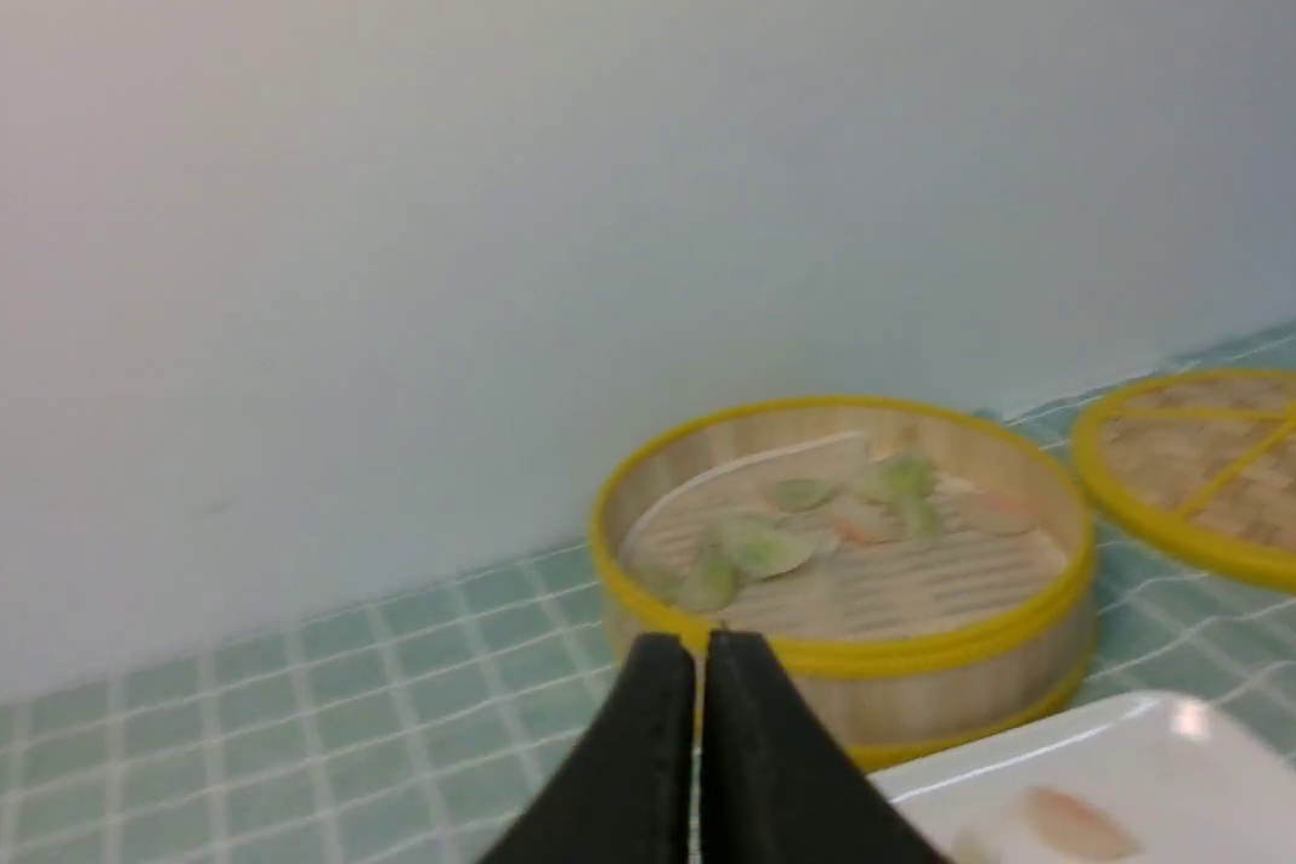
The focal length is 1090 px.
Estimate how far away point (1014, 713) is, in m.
0.495
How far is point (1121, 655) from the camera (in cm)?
55.2
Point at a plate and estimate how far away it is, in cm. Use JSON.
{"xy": [1152, 756], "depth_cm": 47.7}
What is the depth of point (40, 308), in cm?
51.7
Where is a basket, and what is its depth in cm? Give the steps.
Position in the image: (968, 661)
Opposite edges: (601, 583), (1090, 583)
Span in pixels = 1090 − 601 = 489 px
Actual span ≈ 23.0 cm
Distance from the camera = focal length × actual span / span in pixels = 1090 × 23.0 / 489 = 51.3 cm
